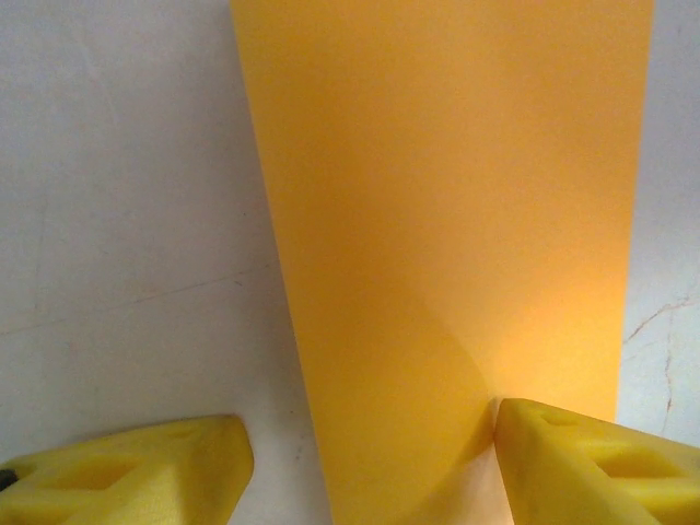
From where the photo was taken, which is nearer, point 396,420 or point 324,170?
point 324,170

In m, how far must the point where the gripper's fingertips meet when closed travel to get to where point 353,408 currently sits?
0.003

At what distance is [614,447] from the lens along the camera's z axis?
70 mm

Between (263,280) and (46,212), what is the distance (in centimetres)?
3.7

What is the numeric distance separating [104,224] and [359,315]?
0.164ft

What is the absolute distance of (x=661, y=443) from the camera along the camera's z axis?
6.9cm

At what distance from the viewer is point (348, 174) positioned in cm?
8.1

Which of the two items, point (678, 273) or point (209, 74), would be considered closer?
point (209, 74)

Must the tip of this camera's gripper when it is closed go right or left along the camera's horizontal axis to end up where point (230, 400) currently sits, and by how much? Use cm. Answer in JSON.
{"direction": "left", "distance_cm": 2.6}

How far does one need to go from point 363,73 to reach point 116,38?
4.0 cm

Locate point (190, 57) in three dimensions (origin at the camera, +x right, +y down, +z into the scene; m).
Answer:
(-0.026, -0.033, 0.068)

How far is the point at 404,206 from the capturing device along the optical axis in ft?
0.28

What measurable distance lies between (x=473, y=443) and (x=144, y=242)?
3.57 inches

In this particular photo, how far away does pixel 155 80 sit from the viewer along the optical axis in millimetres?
68

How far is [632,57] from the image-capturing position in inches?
3.66

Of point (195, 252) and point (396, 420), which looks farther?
point (396, 420)

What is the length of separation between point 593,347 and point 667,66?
0.07 meters

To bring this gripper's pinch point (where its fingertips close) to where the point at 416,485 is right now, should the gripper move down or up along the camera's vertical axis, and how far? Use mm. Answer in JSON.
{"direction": "down", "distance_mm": 21}

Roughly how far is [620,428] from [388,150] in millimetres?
65

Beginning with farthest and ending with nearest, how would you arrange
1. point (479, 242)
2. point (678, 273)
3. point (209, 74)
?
point (678, 273), point (479, 242), point (209, 74)

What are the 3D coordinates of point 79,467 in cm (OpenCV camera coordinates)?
(-4.4, 3.4, 6.9)

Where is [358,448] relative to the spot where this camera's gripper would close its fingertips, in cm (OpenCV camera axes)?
(0.0, 0.8, 0.5)

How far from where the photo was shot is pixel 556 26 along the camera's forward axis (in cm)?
8.6

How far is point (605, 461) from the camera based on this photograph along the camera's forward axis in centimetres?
7.2

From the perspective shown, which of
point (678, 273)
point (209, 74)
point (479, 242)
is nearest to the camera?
point (209, 74)

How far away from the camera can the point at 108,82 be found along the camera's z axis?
6.6 cm

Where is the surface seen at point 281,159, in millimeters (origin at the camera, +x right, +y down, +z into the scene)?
(-12, -18, 77)
